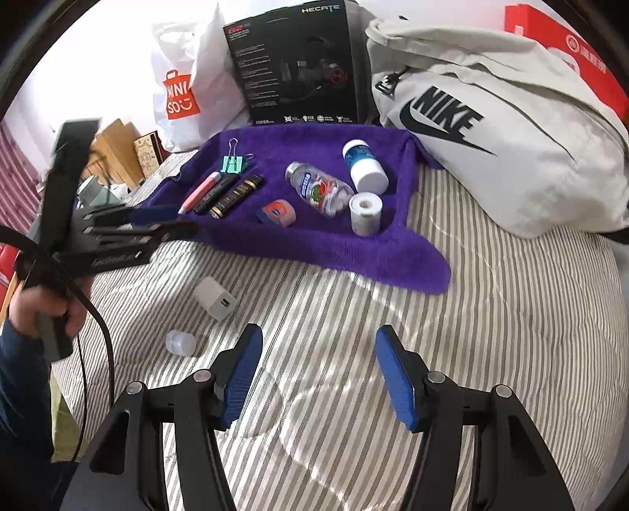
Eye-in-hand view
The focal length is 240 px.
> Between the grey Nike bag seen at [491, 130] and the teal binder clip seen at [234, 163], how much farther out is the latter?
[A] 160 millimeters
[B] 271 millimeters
[A] 160 millimeters
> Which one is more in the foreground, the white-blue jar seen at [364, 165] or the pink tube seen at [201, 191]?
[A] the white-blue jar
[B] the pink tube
[A] the white-blue jar
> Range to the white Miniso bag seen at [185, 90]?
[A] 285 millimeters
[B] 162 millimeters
[A] 285 millimeters
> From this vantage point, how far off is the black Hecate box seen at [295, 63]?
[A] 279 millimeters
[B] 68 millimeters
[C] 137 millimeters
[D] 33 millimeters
[A] 279 millimeters
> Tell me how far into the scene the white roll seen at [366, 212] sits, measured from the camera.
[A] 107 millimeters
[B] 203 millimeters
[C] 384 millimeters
[B] 203 millimeters
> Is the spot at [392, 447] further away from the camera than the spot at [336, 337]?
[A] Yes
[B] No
[B] No
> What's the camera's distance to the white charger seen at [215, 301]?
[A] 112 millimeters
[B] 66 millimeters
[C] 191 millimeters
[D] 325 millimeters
[C] 191 millimeters
